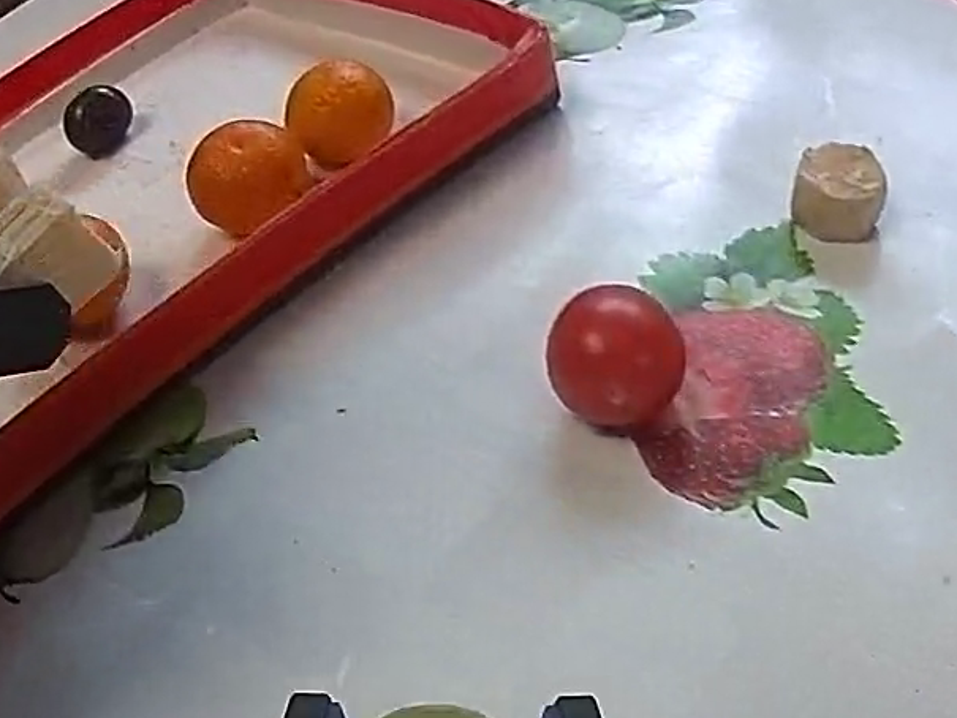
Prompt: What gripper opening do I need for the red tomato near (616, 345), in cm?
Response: 3.1 centimeters

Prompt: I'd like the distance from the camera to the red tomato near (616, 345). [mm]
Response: 204 millimeters

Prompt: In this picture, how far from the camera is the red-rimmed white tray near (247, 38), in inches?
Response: 15.1 inches

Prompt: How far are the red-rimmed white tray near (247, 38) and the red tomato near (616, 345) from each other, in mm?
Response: 268 millimeters

